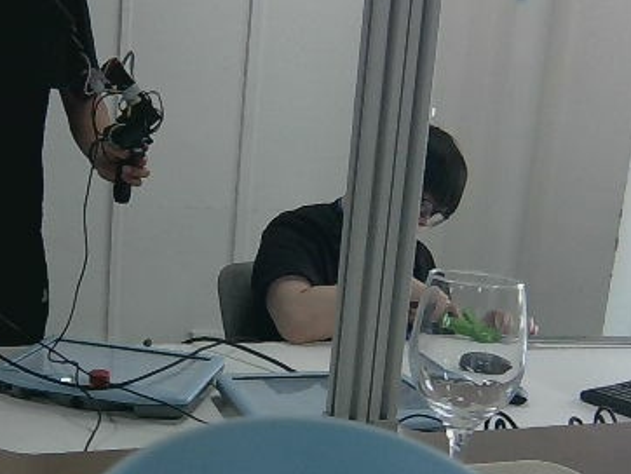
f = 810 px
Distance of the spot at pixel (541,91) from the lens in cm?

roughly 270.0 cm

Distance of the spot at pixel (583,431) from the lens in cm?

roughly 87.7 cm

Distance of the spot at pixel (419,23) from the lens in cm?

roughly 71.7 cm

Distance of the spot at pixel (480,471) from the lens in cm?

roughly 70.5 cm

Distance of the spot at pixel (419,173) from the lens in cm?

roughly 73.8 cm

